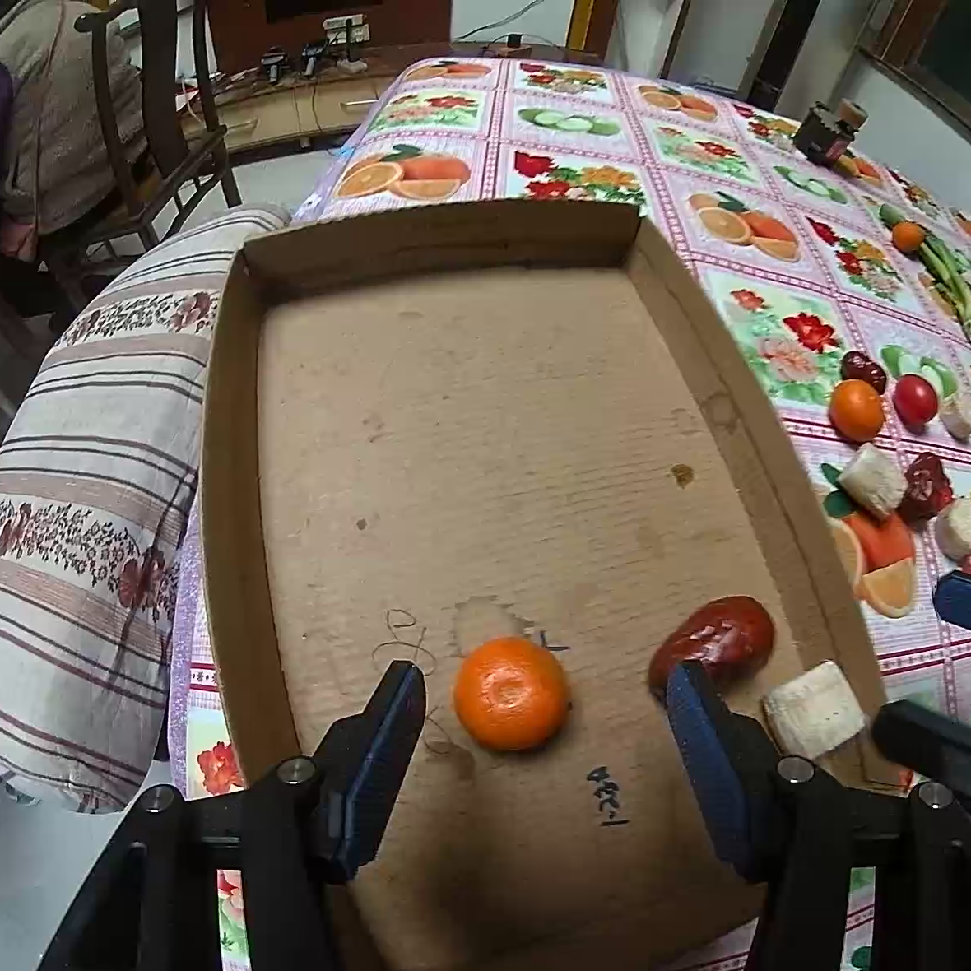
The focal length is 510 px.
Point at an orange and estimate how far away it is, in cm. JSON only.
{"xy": [513, 692], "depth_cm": 14.0}
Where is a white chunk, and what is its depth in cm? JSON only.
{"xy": [815, 711], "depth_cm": 15.4}
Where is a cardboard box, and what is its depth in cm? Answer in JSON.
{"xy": [480, 421], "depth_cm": 19.9}
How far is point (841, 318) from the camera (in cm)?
27.9
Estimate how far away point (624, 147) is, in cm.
31.7
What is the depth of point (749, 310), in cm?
26.2
